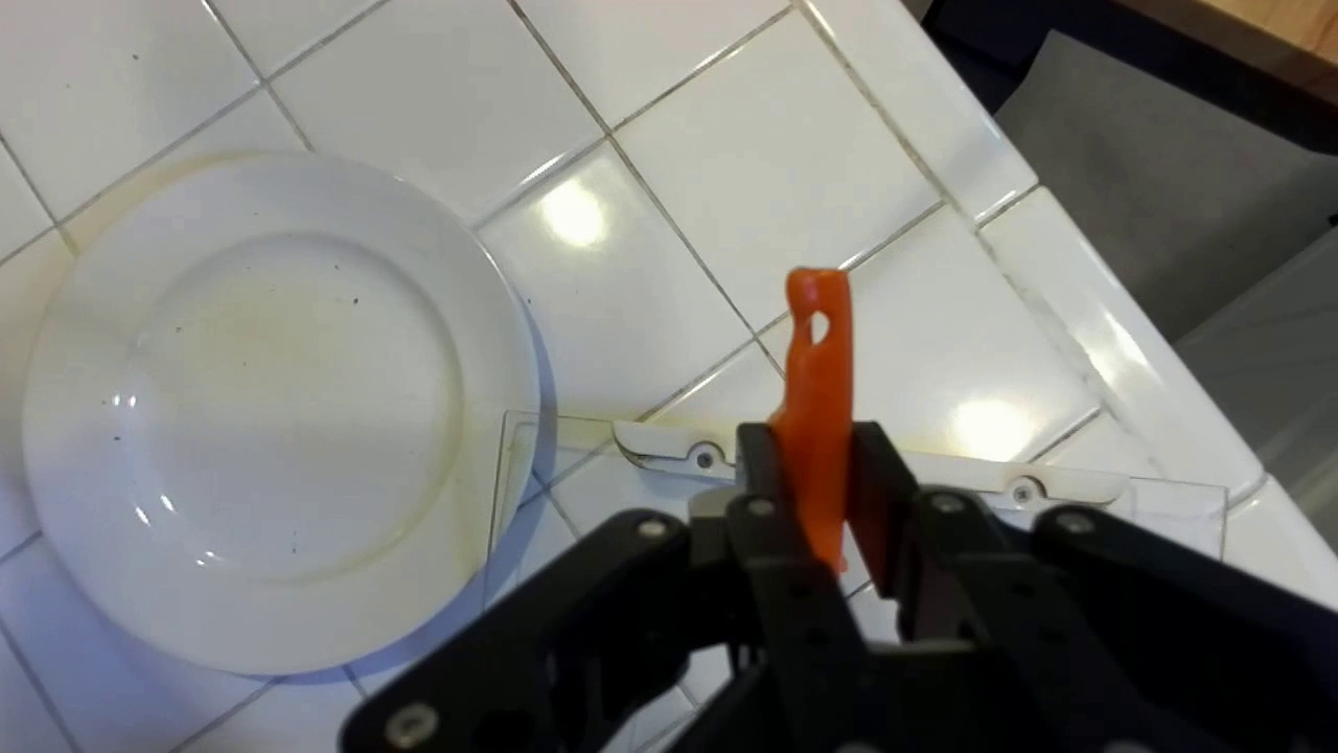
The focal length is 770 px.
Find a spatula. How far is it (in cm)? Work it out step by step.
Location: (820, 367)
Opposite edges: (771, 418), (852, 422)
Size in pixels = sqrt((852 - 771)**2 + (422 - 418)**2) = 81 px
Real size ~ 1.7 cm
Distance from the camera = focal length * real size / size in pixels = 770 * 1.7 / 81 = 16.2 cm
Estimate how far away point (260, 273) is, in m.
0.327
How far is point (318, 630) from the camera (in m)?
0.307
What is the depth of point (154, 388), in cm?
32.3
